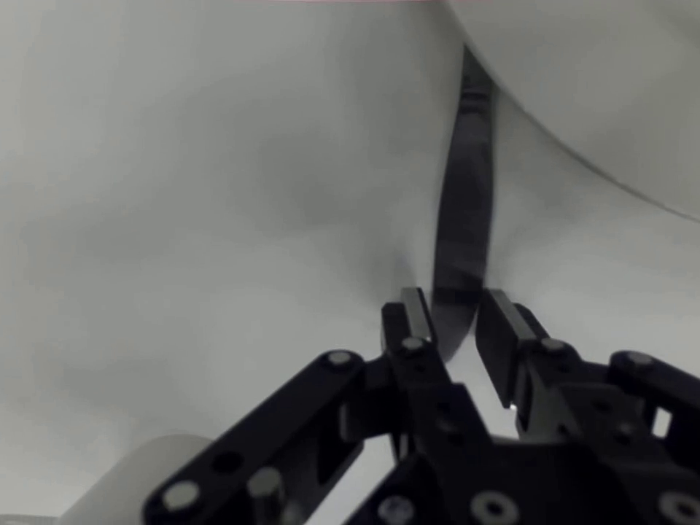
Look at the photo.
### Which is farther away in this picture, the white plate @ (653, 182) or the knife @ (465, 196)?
I'd go with the knife.

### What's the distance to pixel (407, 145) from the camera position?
Around 15.5 cm.

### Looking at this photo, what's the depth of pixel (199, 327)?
It's about 18.0 cm away.

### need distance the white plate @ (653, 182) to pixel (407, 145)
My estimate is 6.8 cm.

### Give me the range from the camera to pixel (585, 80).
12.5 cm from the camera.

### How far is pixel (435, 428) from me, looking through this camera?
That's 8.8 cm.

